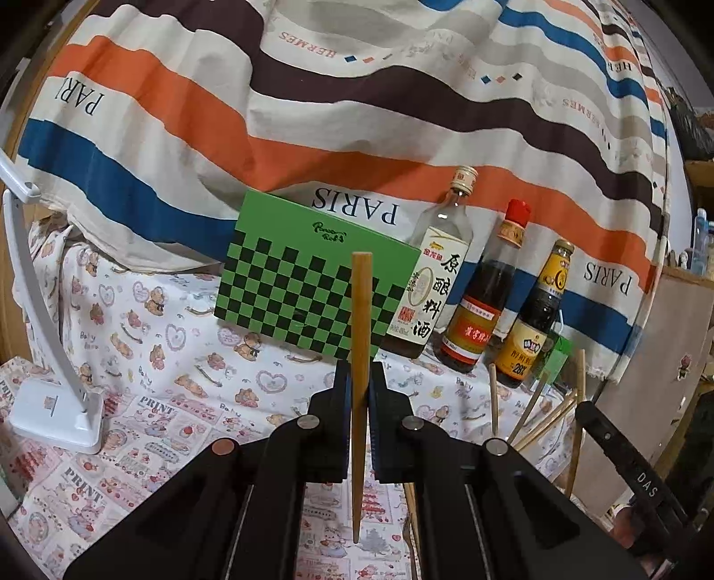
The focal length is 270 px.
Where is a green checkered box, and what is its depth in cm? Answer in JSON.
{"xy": [286, 287], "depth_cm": 25.2}
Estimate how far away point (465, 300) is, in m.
0.358
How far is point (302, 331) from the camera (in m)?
0.267
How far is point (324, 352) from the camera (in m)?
0.277
